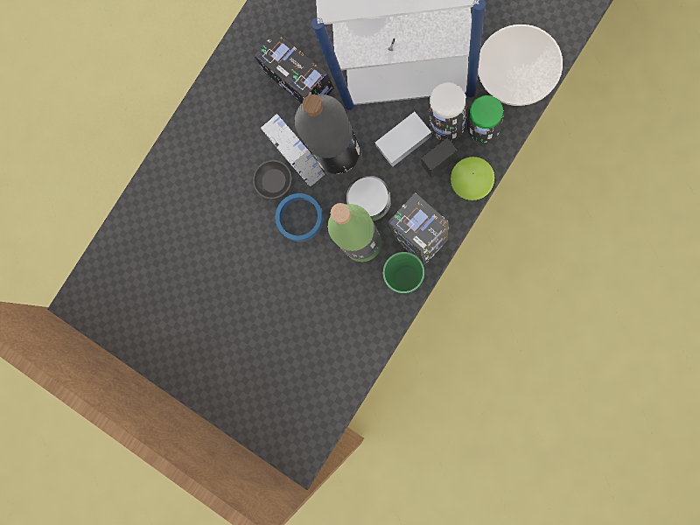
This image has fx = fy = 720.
In camera coordinates, the box @ (293,150) has a depth of 1.26 m.
From where the picture was taken, the block @ (403,139) is about 1.39 m away.
Depth comparison of the surface at (507,260) and the bowl @ (272,179): the farther is the surface at (507,260).
